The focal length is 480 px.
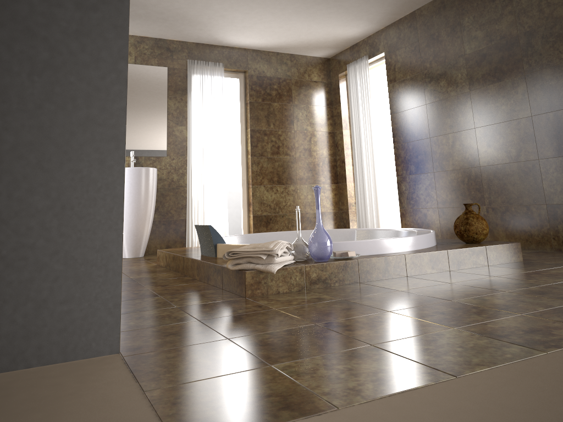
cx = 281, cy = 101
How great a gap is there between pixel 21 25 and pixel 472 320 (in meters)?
1.83

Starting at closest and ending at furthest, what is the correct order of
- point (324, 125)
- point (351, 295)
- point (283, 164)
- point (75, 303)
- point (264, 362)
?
point (264, 362) → point (75, 303) → point (351, 295) → point (283, 164) → point (324, 125)

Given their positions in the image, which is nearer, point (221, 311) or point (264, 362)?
point (264, 362)

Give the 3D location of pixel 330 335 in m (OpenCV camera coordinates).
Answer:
(0.16, 0.77, 1.56)

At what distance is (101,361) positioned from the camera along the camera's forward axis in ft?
4.58

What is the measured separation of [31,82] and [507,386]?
1.56 metres

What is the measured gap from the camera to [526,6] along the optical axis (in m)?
4.03

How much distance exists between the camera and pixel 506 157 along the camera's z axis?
4116mm

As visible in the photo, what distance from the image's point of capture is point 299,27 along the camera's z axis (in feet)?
18.4

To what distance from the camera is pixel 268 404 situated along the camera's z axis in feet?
3.37

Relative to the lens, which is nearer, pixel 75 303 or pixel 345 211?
pixel 75 303

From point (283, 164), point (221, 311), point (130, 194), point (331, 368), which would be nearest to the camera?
point (331, 368)

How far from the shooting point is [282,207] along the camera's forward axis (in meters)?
5.98

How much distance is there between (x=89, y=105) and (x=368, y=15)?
166 inches

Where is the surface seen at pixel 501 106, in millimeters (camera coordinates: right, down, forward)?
(1937, 40, 4191)

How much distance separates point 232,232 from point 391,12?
4.88 meters

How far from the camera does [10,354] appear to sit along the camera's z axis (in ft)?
4.42

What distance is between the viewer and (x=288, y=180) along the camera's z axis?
6.10 meters

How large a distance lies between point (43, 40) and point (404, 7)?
4273mm

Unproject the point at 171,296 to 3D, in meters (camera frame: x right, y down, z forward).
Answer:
(-0.56, 1.00, 2.42)

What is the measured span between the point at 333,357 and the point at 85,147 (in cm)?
99

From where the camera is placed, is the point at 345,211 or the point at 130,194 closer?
the point at 130,194

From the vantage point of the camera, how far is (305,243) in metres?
2.71
